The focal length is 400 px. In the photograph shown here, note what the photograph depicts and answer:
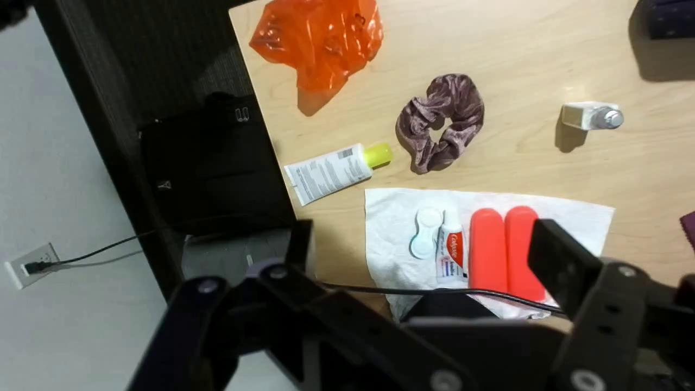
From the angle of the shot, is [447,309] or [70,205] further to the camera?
[70,205]

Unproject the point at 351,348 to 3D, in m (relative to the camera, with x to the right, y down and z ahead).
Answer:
(0.000, 0.031, 0.081)

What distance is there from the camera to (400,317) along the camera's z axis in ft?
1.68

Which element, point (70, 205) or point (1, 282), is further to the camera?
point (70, 205)

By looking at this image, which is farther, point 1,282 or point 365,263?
point 1,282

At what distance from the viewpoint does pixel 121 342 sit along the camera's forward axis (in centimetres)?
111.7

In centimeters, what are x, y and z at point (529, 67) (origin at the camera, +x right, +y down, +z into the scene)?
(19.0, -13.7, 42.3)

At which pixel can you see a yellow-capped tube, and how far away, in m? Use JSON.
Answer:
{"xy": [336, 170], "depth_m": 0.452}

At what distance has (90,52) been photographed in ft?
3.97

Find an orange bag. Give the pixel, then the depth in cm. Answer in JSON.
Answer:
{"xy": [321, 44], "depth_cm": 40.3}

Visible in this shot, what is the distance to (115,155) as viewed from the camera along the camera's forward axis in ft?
4.13

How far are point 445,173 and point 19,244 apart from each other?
0.97 meters

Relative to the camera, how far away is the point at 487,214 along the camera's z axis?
17.93 inches

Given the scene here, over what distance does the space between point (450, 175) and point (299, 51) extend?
218mm

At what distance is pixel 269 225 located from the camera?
1118 millimetres

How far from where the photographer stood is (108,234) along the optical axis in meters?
1.17

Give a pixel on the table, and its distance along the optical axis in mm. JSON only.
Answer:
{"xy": [522, 71], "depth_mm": 425}

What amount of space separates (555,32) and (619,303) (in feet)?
1.31

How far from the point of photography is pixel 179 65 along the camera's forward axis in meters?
1.20

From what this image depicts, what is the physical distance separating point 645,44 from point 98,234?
1275 mm

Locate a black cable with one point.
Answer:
[434, 291]

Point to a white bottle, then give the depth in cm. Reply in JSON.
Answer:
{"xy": [592, 115], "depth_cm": 38.1}

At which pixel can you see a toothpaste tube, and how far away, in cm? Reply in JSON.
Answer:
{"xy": [452, 252], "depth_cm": 47.8}
